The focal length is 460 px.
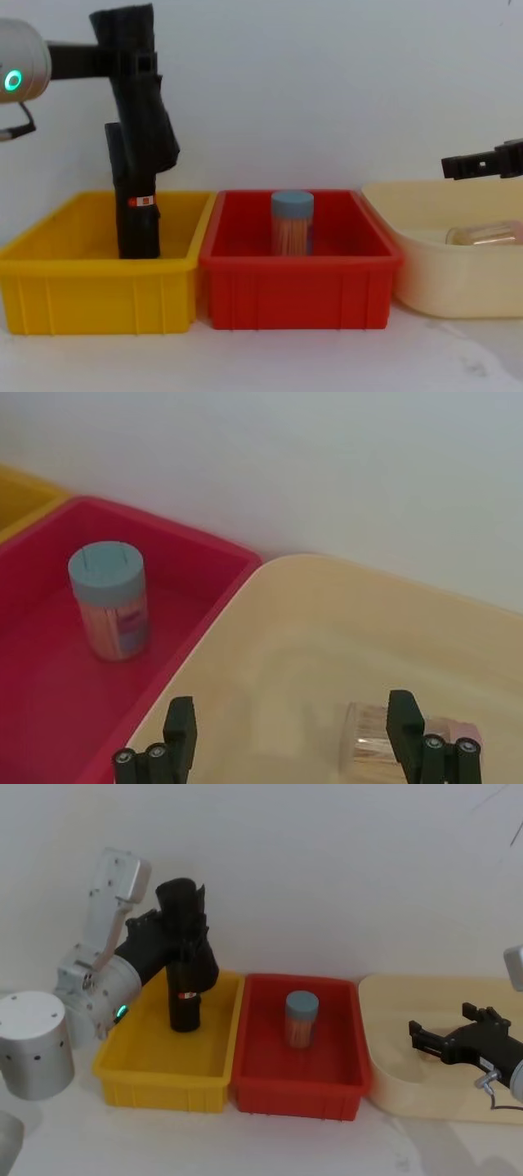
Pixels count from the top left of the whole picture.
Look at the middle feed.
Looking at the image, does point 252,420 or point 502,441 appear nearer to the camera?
point 502,441

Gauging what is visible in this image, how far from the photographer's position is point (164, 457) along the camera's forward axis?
366 mm

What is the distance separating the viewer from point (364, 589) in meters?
0.350

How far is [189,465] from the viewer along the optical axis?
36.2cm

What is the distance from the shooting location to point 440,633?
0.347 meters

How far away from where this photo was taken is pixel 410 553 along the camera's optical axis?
1.091 feet

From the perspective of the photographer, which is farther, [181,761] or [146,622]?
[146,622]

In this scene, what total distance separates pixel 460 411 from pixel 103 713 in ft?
0.974

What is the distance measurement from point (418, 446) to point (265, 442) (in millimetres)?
104

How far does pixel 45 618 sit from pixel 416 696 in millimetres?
302

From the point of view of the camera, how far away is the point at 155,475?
1.240 feet

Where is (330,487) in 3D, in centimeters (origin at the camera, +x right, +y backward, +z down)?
(4.9, -32.9, -7.1)

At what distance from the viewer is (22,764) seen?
287 mm

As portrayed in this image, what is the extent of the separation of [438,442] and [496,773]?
22.7 cm

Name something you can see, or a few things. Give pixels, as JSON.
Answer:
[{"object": "clear jar", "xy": [381, 742]}]

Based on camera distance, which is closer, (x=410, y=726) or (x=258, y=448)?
(x=410, y=726)

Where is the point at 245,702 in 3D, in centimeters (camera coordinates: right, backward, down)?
(-1.2, -33.5, 8.4)

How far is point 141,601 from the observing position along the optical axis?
325mm
